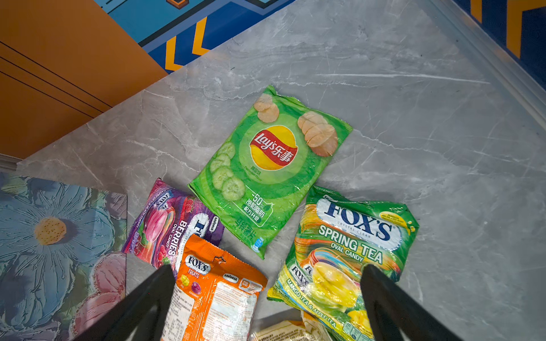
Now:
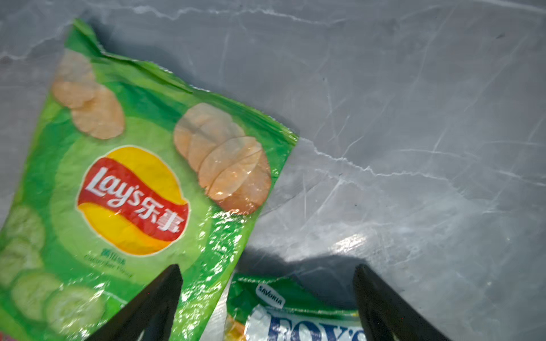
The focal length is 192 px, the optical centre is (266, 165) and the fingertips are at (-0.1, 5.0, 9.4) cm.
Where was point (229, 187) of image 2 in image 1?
[317, 142]
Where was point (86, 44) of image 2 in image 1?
[270, 92]
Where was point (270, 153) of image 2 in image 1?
[338, 132]
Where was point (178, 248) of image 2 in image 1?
[287, 169]
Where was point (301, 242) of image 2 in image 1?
[351, 180]
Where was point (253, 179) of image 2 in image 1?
[329, 141]
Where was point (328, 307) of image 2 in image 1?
[364, 205]
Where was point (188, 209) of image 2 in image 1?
[297, 150]
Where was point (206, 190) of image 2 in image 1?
[307, 142]
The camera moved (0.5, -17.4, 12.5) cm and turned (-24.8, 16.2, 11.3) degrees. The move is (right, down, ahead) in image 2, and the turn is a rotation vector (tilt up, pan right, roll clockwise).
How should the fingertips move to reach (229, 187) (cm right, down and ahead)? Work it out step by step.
Same point in image 1: (317, 142)
Lens distortion: small
Corrected for the turn = (317, 142) rotated by (24.8, -16.2, -11.3) degrees = (250, 43)
Shift in y = 43 - 187 = -144 px
Pixels from centre = 43 - 165 = -122 px
Depth = (focal length * move down - pixels from centre * move ahead) / shift = (192 * (-17.4) - (-122) * 12.5) / (-144) = (-3340.8 - (-1525)) / (-144) = -1815.8 / (-144) = 12.6 cm
Right of the camera = (x - centre x) * depth / focal length = (229 - 266) * 12.6 / 192 = -2.4 cm
Down from the camera = (y - centre y) * depth / focal length = (187 - 165) * 12.6 / 192 = 1.4 cm
From the fingertips = (right, down, depth) - fingertips = (-2.4, 1.4, 12.6) - (-0.1, 5.0, 9.4) = (-2.3, -3.6, 3.2) cm
Between the fingers? no
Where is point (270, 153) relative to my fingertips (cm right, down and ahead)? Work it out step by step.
Same point in image 1: (338, 132)
Lens distortion: small
Corrected for the turn = (338, 132) rotated by (24.8, -16.2, -11.3) degrees = (271, 28)
Shift in y = 28 - 153 = -125 px
Pixels from centre = 28 - 165 = -137 px
Depth = (focal length * move down - pixels from centre * move ahead) / shift = (192 * (-17.4) - (-137) * 12.5) / (-125) = (-3340.8 - (-1712.5)) / (-125) = -1628.3 / (-125) = 13.0 cm
Right of the camera = (x - centre x) * depth / focal length = (270 - 266) * 13.0 / 192 = 0.3 cm
Down from the camera = (y - centre y) * depth / focal length = (153 - 165) * 13.0 / 192 = -0.8 cm
From the fingertips = (right, down, depth) - fingertips = (0.3, -0.8, 13.0) - (-0.1, 5.0, 9.4) = (0.4, -5.8, 3.6) cm
Between the fingers? no
